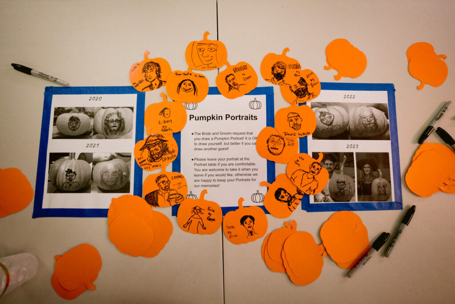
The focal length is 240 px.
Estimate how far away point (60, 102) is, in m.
0.569
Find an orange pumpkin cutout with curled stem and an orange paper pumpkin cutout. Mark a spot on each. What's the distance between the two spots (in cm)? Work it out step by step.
Orange pumpkin cutout with curled stem: pixel (245, 224), depth ≈ 54.5 cm
Orange paper pumpkin cutout: pixel (345, 238), depth ≈ 55.2 cm
Offset across the image ≈ 23.4 cm
Depth offset = 55.2 - 54.5 = 0.7 cm
Distance = √(offset across the image² + depth offset²) = √(23.4² + 0.7²) = 23.4 cm
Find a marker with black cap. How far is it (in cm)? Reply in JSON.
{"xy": [370, 253], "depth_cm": 53.9}
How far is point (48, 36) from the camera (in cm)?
58.1
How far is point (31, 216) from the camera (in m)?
0.545
